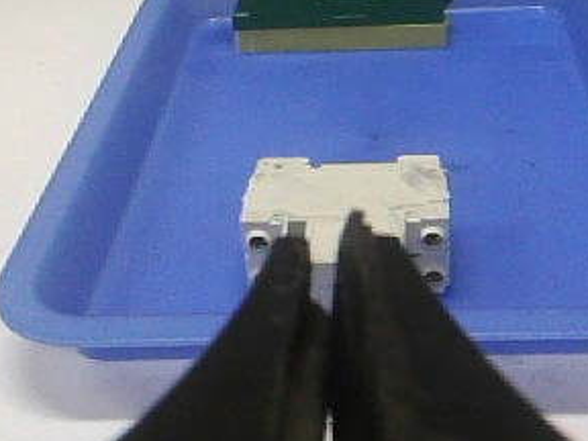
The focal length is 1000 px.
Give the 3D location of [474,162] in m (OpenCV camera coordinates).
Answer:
(0.081, -0.026, 0.446)

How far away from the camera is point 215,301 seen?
387 mm

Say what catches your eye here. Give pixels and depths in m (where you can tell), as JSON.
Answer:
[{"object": "white cube", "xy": [346, 211]}, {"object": "green block", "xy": [341, 9], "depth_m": 0.533}]

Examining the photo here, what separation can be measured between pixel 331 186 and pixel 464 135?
0.368 ft

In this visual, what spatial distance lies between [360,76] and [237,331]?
0.433 metres

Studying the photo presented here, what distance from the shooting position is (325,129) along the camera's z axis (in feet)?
1.577

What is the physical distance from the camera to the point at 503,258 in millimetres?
391

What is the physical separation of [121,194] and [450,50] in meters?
0.204

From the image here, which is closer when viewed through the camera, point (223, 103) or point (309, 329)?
point (309, 329)

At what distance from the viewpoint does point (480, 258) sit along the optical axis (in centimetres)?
39.2

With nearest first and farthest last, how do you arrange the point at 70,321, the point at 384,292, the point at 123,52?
the point at 384,292, the point at 70,321, the point at 123,52

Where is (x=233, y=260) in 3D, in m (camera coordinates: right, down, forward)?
(-0.024, 0.015, 0.404)

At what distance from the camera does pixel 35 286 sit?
360 millimetres

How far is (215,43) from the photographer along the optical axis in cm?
56.7

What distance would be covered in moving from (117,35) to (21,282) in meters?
0.264

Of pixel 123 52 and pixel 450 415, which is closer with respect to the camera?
pixel 450 415

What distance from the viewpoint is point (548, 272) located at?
38.2 cm

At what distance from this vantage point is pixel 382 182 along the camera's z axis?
14.86 inches
